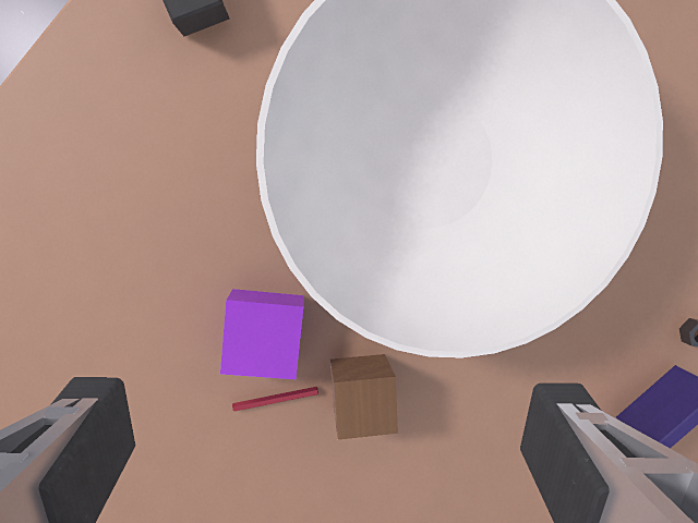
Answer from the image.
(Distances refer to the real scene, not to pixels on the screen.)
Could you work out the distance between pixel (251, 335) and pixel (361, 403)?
Roughly 0.069 meters.
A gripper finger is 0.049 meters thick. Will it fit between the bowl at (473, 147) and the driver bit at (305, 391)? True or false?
True.
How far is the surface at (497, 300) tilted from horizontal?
Roughly 59°.
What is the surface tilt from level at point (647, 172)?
Roughly 78°.
